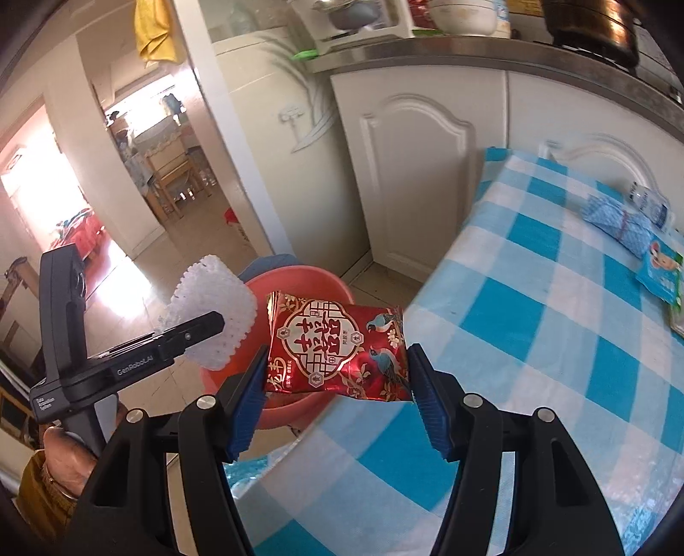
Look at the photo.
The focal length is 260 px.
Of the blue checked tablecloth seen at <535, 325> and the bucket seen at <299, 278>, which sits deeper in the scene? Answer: The bucket.
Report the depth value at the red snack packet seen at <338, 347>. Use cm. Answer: Somewhere near 11.0 centimeters.
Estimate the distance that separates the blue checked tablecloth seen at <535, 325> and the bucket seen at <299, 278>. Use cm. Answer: My estimate is 31.1 centimeters.
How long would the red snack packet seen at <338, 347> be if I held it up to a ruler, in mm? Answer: That's around 60 millimeters.
